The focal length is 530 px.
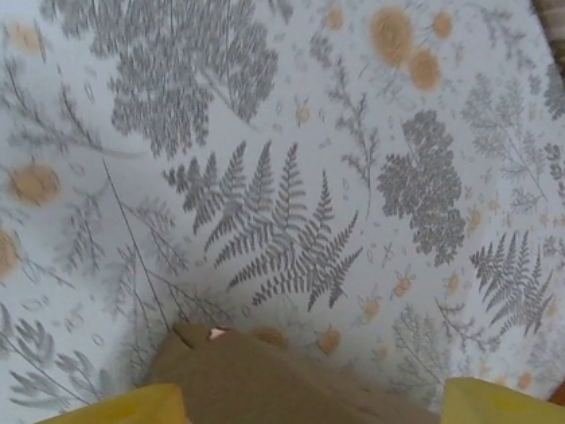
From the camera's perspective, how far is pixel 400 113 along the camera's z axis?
0.382 m

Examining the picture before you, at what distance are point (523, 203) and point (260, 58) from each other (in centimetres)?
31.2

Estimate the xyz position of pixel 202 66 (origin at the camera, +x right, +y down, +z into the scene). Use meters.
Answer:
(-0.044, -0.081, 0.294)

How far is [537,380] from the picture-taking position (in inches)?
21.77

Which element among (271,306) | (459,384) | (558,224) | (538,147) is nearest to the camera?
(459,384)

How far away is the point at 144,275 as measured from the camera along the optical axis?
0.293m

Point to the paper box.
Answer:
[275,408]

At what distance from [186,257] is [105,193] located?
2.34 inches

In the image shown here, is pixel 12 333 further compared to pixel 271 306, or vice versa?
pixel 271 306

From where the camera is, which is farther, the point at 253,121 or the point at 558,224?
the point at 558,224

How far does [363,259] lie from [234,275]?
0.107 meters

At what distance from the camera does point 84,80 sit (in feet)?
0.858

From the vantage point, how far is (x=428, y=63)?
39.2 centimetres

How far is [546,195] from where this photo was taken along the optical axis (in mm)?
511

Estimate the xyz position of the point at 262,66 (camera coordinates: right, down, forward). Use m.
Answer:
(-0.011, -0.087, 0.315)

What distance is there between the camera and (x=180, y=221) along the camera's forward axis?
30.1 cm

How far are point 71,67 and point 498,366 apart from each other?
459 mm

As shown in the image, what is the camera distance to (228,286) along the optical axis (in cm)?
32.4
